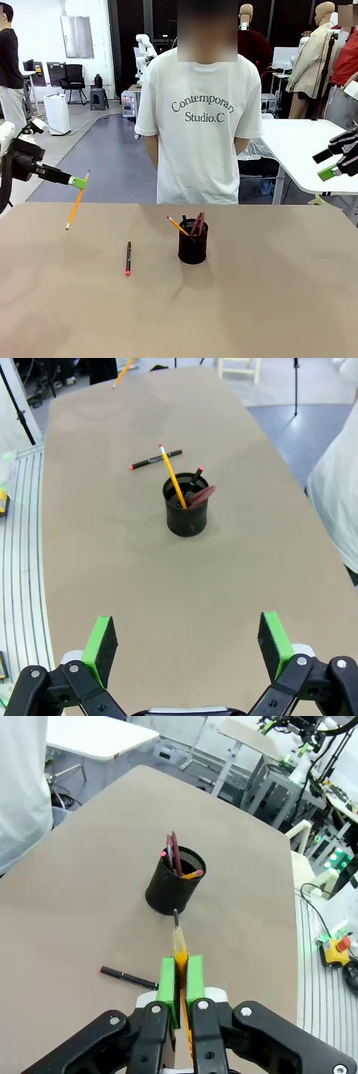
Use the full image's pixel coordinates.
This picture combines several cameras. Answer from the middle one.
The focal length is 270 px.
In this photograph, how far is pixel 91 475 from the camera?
62.7 cm

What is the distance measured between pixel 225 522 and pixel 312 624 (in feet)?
0.872

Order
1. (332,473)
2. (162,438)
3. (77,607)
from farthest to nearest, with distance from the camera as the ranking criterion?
(162,438)
(332,473)
(77,607)

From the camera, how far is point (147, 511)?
1.873 ft

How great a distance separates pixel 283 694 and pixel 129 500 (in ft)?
1.797

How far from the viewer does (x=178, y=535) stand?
535 mm

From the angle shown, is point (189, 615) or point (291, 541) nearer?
point (189, 615)

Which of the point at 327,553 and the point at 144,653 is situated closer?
the point at 144,653

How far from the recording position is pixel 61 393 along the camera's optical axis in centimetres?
238.9

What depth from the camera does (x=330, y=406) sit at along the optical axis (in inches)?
90.37

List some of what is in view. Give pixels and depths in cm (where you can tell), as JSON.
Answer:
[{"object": "black mesh pen holder", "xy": [187, 507]}, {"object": "yellow pencil", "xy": [173, 477], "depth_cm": 45.5}]

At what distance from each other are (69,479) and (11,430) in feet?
4.731

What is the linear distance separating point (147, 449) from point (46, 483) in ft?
0.897

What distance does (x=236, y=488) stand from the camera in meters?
0.592

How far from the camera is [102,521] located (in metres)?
0.562

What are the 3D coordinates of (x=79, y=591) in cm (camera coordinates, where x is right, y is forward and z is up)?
(-19.1, 49.0, -10.4)

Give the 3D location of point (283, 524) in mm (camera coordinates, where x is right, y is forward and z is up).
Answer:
(219, 544, 27)

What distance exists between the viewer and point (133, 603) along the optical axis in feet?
1.566
